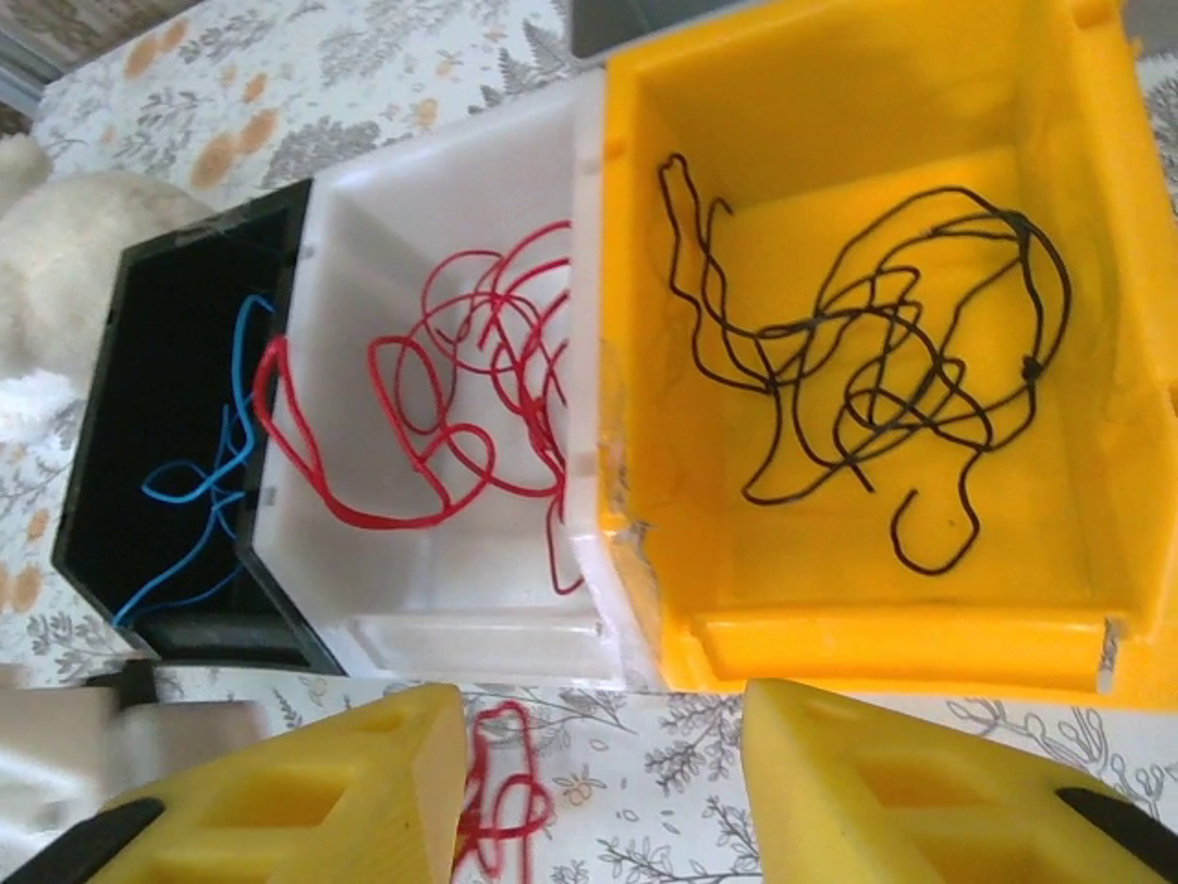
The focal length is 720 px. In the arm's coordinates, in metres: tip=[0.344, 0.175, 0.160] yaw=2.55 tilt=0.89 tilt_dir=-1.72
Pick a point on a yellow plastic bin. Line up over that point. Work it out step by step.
Yellow plastic bin: at (866, 645)
Going straight down, the gripper lands at: (822, 702)
Error right in the image ≈ 0.020 m
Error up in the image ≈ 0.013 m
Image right, in the arm's axes = (cos(yaw), sin(yaw)) = (cos(2.55), sin(2.55)) = (-0.830, 0.558)
Image up, in the arm's axes = (-sin(yaw), cos(yaw)) = (-0.558, -0.830)
Move = error right · image right + error up · image up = 0.020 · (-0.830, 0.558) + 0.013 · (-0.558, -0.830) = (-0.024, 0.000) m
Goal = tip + move = (0.344, 0.175) + (-0.024, 0.000) = (0.320, 0.175) m
Length of the move = √((-0.024)² + 0.000²) = 0.024 m
Already lined up (within 0.02 m)? 0.024 ≥ 0.02, so no
